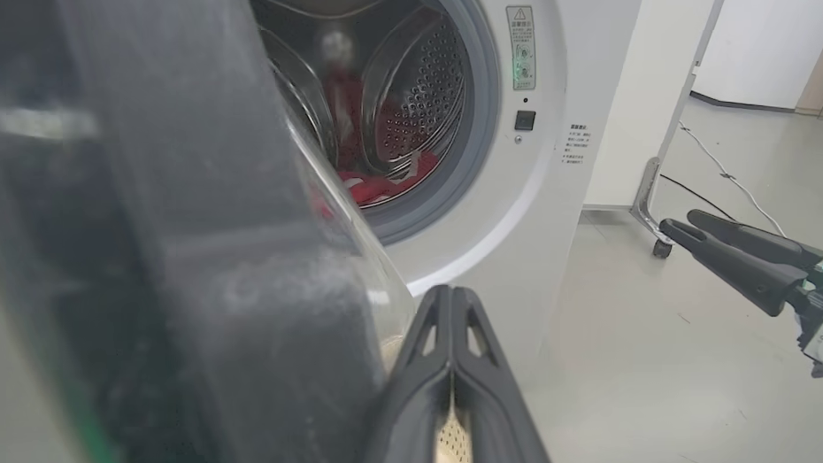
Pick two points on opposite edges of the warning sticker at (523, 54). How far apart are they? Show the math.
Physical size ≈ 7.8 cm
Edge pixels: (519, 6), (526, 90)
Size in pixels = √((526 - 519)² + (90 - 6)²) = 84 px
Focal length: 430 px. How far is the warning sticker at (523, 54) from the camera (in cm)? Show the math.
Depth = focal length × physical size / size in pixels = 430 × 7.8 / 84 = 39.9 cm
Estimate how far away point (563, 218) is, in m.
0.521
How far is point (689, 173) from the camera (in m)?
1.723
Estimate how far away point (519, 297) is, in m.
0.578
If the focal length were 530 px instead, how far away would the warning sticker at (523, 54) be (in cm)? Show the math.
Depth = focal length × physical size / size in pixels = 530 × 7.8 / 84 = 49.2 cm
